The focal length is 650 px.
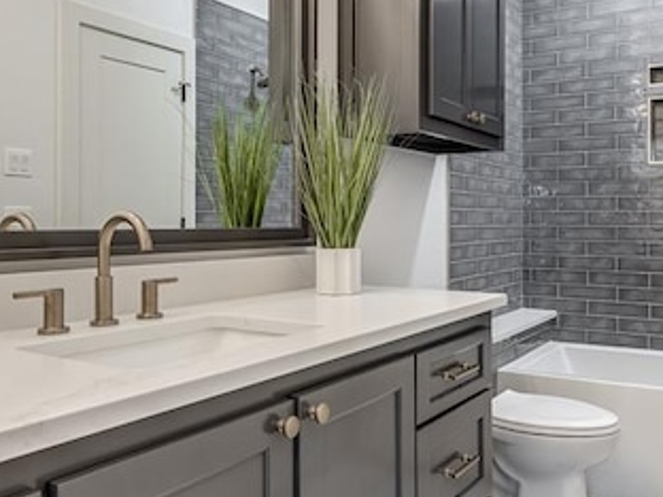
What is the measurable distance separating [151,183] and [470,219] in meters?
1.83

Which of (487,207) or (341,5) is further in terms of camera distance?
(487,207)

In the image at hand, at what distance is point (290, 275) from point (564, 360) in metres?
2.02

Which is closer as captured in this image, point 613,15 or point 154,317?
point 154,317

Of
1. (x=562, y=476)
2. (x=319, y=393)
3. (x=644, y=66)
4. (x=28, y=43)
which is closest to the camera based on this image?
(x=319, y=393)

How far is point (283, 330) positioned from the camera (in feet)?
4.51

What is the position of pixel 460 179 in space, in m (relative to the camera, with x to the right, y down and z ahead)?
(0.60, -0.32, 2.92)

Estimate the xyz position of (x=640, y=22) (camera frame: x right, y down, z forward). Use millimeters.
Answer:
(1624, -1187, 3205)

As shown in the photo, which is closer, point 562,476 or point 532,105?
point 562,476

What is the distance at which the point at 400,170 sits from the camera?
241cm

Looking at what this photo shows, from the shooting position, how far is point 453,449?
1532mm

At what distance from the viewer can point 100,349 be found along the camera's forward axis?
1260 millimetres

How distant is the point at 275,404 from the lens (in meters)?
1.02

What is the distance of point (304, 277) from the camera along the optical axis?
200 cm

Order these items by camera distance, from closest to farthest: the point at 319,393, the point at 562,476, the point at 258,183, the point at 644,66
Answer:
the point at 319,393
the point at 258,183
the point at 562,476
the point at 644,66

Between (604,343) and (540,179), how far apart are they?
0.96 meters

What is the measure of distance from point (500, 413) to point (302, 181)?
1.12 m

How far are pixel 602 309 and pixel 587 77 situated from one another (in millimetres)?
1260

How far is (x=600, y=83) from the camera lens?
3342 millimetres

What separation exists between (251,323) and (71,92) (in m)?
0.60

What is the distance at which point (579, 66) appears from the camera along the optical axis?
3.40 metres

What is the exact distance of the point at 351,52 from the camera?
6.75 ft

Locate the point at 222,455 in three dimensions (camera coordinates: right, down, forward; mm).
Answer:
(-146, 285, 934)
